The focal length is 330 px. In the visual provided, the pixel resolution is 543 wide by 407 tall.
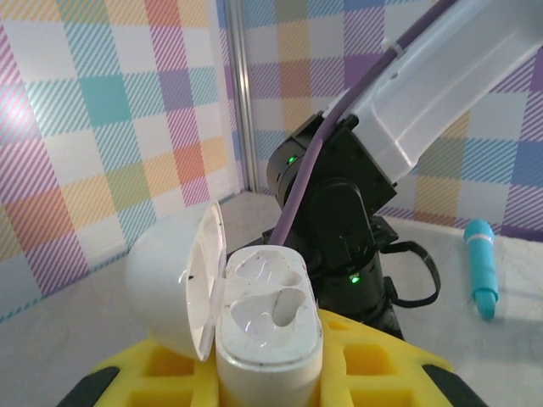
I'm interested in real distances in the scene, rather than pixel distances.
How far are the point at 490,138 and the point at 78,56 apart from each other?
2.581 feet

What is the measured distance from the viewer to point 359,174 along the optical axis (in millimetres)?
199

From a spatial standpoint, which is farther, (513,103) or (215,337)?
(513,103)

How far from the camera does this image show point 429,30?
0.681 feet

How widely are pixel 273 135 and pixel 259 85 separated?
5.51 inches

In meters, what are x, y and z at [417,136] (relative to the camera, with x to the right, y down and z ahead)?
(0.092, -0.041, 0.202)

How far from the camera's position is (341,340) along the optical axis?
0.222ft

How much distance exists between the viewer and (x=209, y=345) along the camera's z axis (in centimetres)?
6.2

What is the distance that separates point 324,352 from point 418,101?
0.585 feet

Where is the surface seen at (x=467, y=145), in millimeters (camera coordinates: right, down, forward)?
(410, -121, 673)

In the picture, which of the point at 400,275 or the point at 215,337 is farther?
the point at 400,275

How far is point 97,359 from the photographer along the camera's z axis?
0.423 meters

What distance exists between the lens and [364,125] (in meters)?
0.192

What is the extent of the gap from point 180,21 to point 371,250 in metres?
0.735

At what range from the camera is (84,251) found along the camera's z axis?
640 millimetres

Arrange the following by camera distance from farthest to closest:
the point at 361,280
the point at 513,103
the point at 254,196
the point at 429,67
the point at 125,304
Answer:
the point at 254,196
the point at 513,103
the point at 125,304
the point at 361,280
the point at 429,67

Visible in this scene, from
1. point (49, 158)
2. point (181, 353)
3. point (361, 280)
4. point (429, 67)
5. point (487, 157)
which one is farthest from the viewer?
point (487, 157)

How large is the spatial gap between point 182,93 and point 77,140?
0.275 m

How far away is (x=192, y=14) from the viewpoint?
769 millimetres

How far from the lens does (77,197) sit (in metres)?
0.618

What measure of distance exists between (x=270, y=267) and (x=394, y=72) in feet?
0.561

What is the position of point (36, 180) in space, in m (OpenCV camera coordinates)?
(-0.390, -0.041, 0.557)
